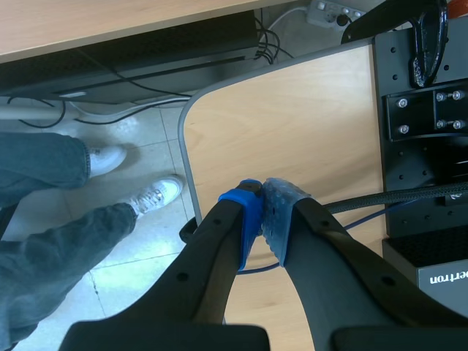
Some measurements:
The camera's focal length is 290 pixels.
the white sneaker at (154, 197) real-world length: 19.3 centimeters
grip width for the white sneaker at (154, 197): 8.6 centimeters
